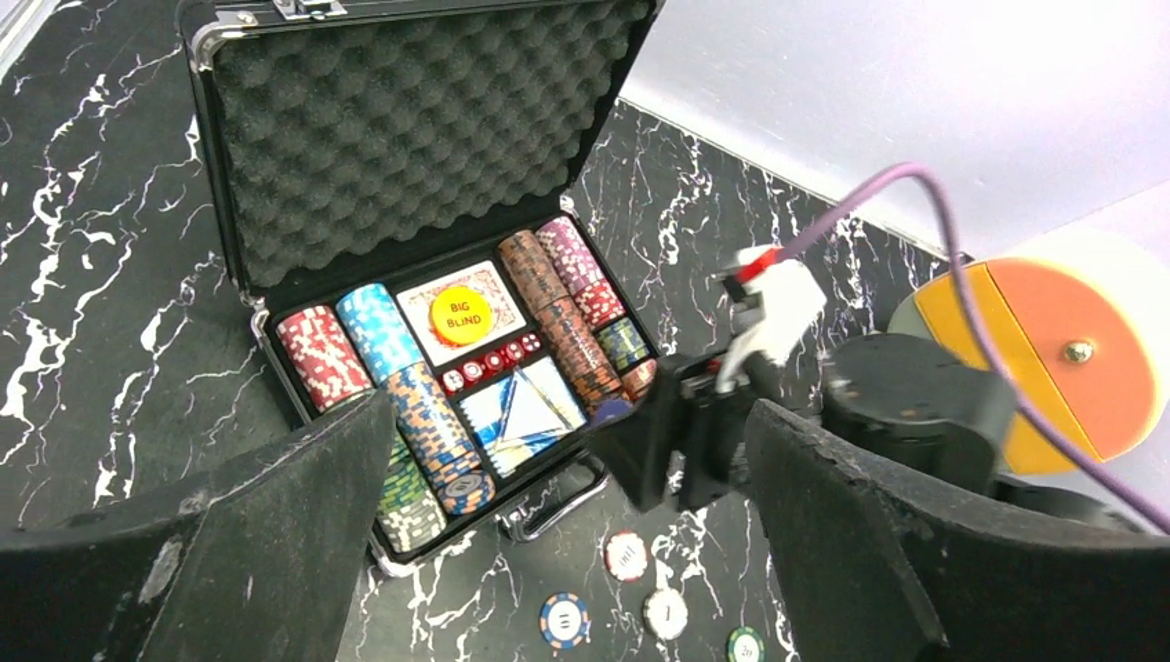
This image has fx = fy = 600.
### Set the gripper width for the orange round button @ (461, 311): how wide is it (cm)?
5.0 cm.

